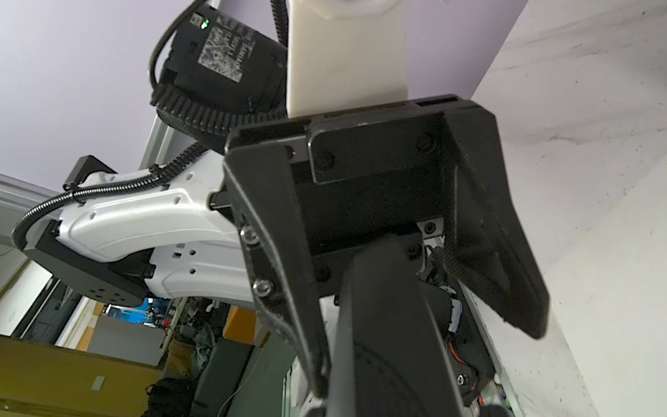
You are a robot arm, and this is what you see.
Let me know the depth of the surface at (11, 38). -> About 0.623 m
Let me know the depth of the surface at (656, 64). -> About 0.345 m
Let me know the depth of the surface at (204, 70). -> About 0.219 m
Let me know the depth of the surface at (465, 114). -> About 0.160 m
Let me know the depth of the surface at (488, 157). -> About 0.146 m
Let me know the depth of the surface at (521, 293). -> About 0.123 m
